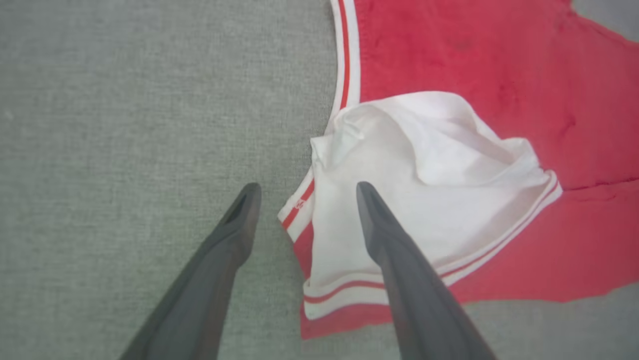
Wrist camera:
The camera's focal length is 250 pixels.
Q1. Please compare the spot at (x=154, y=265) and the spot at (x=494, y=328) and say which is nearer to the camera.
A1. the spot at (x=154, y=265)

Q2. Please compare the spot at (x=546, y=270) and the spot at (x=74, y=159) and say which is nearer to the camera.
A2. the spot at (x=74, y=159)

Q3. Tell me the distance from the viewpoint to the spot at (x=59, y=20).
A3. 13.1 cm

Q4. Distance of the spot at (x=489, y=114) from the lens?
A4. 17.1 cm

